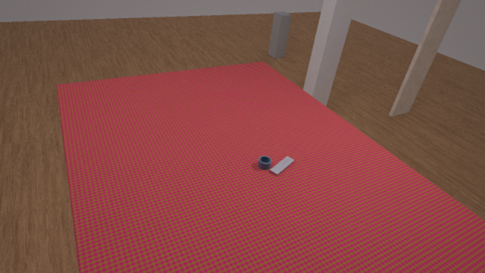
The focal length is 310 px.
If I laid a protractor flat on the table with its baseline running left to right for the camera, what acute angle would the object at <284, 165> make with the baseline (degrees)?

50

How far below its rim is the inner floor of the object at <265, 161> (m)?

0.015

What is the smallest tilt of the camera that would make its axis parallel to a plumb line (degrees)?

55

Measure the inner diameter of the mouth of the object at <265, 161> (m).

0.025

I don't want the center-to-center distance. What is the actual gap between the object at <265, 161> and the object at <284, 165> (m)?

0.006

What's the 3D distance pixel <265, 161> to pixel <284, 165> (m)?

0.047

